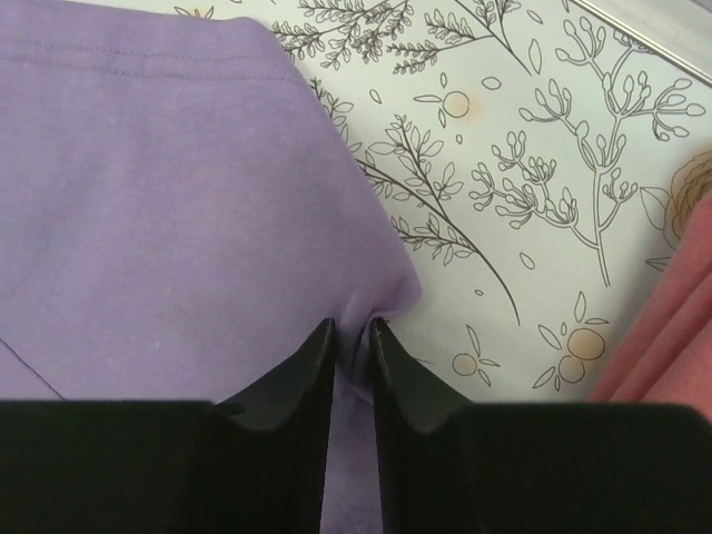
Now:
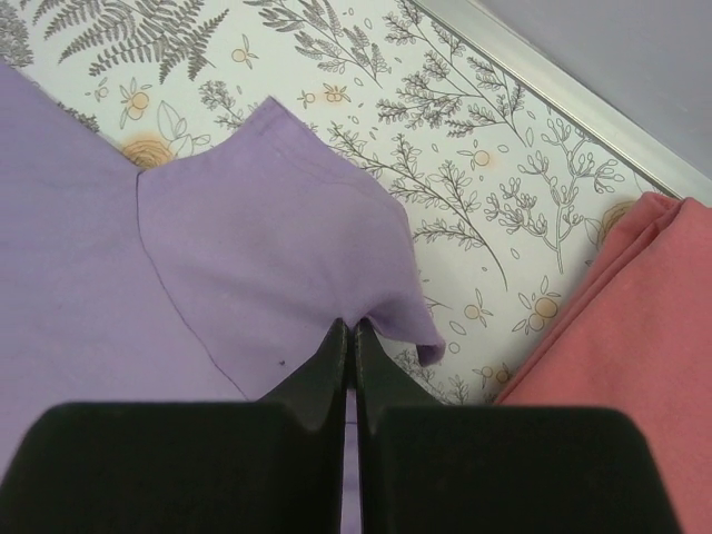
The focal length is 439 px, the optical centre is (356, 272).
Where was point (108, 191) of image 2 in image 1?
out of view
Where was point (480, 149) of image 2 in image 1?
[452, 89]
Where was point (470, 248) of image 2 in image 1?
[451, 260]
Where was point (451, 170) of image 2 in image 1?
[406, 132]
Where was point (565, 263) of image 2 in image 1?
[612, 267]
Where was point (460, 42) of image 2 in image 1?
out of view
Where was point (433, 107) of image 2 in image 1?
[365, 25]
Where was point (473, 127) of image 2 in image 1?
[436, 51]
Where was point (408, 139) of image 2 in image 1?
[329, 87]
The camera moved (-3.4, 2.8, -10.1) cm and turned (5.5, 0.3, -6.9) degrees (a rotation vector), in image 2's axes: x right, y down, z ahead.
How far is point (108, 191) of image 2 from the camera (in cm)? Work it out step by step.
In image 1: out of view, so can't triangulate
Depth ≈ 26.0 cm
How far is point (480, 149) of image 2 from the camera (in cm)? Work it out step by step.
In image 1: (452, 89)
Lens distortion: small
With the camera's turn undone = (452, 89) rotated by (-5.5, -0.3, 6.9) degrees = (465, 149)
Shift in x = 465 - 480 = -15 px
Pixels from centre = 465 - 356 = 109 px
Depth = (focal length · move right - pixels from centre · move ahead) / shift = (439 · (-3.4) - 109 · (-10.1)) / (-15) = (-1492.6 - (-1100.9)) / (-15) = -391.7 / (-15) = 26.1 cm
